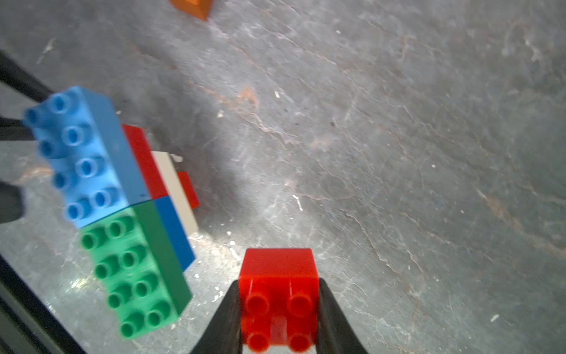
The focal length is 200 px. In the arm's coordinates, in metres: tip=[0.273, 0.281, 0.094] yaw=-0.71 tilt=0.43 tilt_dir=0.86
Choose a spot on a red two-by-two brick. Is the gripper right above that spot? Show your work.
Red two-by-two brick: at (278, 280)
Spot straight below the gripper: (278, 289)
Error right in the picture ≈ 0.000 m
Error up in the picture ≈ 0.013 m
Picture right, in the arm's axes = (cos(yaw), sin(yaw)) = (cos(-0.71), sin(-0.71)) = (0.758, -0.652)
Picture up, in the arm's axes = (-sin(yaw), cos(yaw)) = (0.652, 0.758)
Move = error right × picture right + error up × picture up = 0.000 × (0.758, -0.652) + 0.013 × (0.652, 0.758) = (0.008, 0.010) m
New position = tip + move = (0.273, 0.281) + (0.008, 0.010) = (0.281, 0.291) m
Distance to move = √(0.008² + 0.010²) = 0.013 m
Lined up (within 0.02 m)? 0.013 < 0.02, so yes
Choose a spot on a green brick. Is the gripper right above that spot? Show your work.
Green brick: at (126, 242)
Spot straight below the gripper: (278, 289)
Error right in the picture ≈ -0.082 m
Error up in the picture ≈ 0.017 m
Picture right, in the arm's axes = (cos(yaw), sin(yaw)) = (cos(-0.71), sin(-0.71)) = (0.758, -0.652)
Picture up, in the arm's axes = (-sin(yaw), cos(yaw)) = (0.652, 0.758)
Move = error right × picture right + error up × picture up = -0.082 × (0.758, -0.652) + 0.017 × (0.652, 0.758) = (-0.051, 0.066) m
New position = tip + move = (0.273, 0.281) + (-0.051, 0.066) = (0.222, 0.347) m
Distance to move = √((-0.051)² + 0.066²) = 0.083 m
Lined up (within 0.02 m)? 0.083 ≥ 0.02, so no
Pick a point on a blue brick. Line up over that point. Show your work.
Blue brick: at (73, 123)
Spot straight below the gripper: (278, 289)
Error right in the picture ≈ -0.106 m
Error up in the picture ≈ 0.075 m
Picture right, in the arm's axes = (cos(yaw), sin(yaw)) = (cos(-0.71), sin(-0.71)) = (0.758, -0.652)
Picture up, in the arm's axes = (-sin(yaw), cos(yaw)) = (0.652, 0.758)
Move = error right × picture right + error up × picture up = -0.106 × (0.758, -0.652) + 0.075 × (0.652, 0.758) = (-0.031, 0.126) m
New position = tip + move = (0.273, 0.281) + (-0.031, 0.126) = (0.242, 0.407) m
Distance to move = √((-0.031)² + 0.126²) = 0.130 m
Already lined up (within 0.02 m)? 0.130 ≥ 0.02, so no
